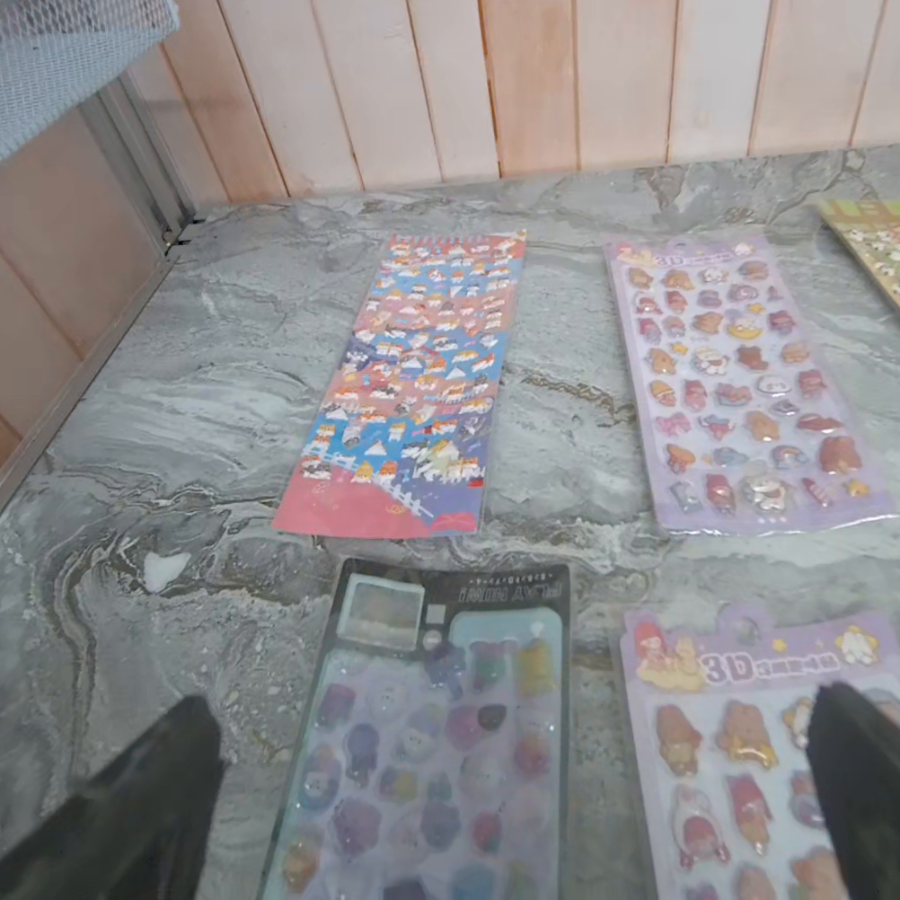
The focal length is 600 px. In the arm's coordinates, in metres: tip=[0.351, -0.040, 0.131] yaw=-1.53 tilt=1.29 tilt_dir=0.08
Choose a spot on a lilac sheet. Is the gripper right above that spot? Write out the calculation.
Lilac sheet: at (724, 764)
Where the gripper would land: (562, 876)
Gap right in the image ≈ 0.053 m
Gap up in the image ≈ 0.026 m
Image right, in the arm's axes = (cos(yaw), sin(yaw)) = (cos(-1.53), sin(-1.53)) = (0.041, -0.999)
Image up, in the arm's axes = (-sin(yaw), cos(yaw)) = (0.999, 0.041)
Move = gap right × image right + gap up × image up = 0.053 × (0.041, -0.999) + 0.026 × (0.999, 0.041) = (0.028, -0.052) m
Target = tip + move = (0.351, -0.040) + (0.028, -0.052) = (0.379, -0.092) m
Distance to move = √(0.028² + (-0.052)²) = 0.059 m
Lined up (within 0.02 m)? 0.059 ≥ 0.02, so no
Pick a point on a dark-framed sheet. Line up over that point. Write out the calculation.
Dark-framed sheet: at (434, 755)
Where the gripper would land: (562, 876)
Gap right in the image ≈ -0.041 m
Gap up in the image ≈ 0.031 m
Image right, in the arm's axes = (cos(yaw), sin(yaw)) = (cos(-1.53), sin(-1.53)) = (0.041, -0.999)
Image up, in the arm's axes = (-sin(yaw), cos(yaw)) = (0.999, 0.041)
Move = gap right × image right + gap up × image up = -0.041 × (0.041, -0.999) + 0.031 × (0.999, 0.041) = (0.029, 0.042) m
Target = tip + move = (0.351, -0.040) + (0.029, 0.042) = (0.380, 0.002) m
Distance to move = √(0.029² + 0.042²) = 0.051 m
Lined up already (within 0.02 m)? 0.051 ≥ 0.02, so no
